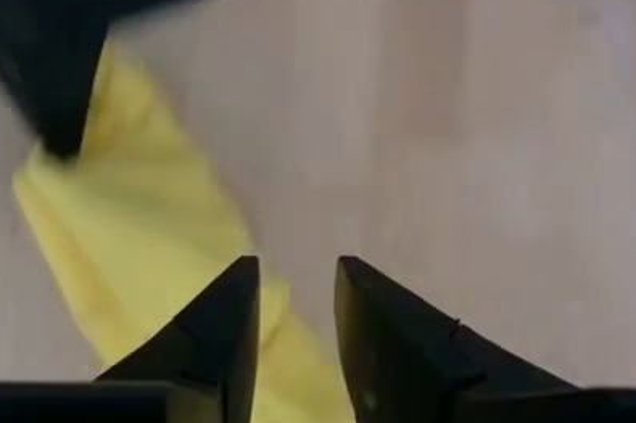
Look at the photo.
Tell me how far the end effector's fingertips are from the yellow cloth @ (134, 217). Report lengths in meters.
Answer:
0.127 m
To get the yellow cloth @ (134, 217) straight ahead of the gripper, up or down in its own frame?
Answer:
down
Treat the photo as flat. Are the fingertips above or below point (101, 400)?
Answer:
above
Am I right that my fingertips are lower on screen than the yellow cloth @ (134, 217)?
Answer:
yes
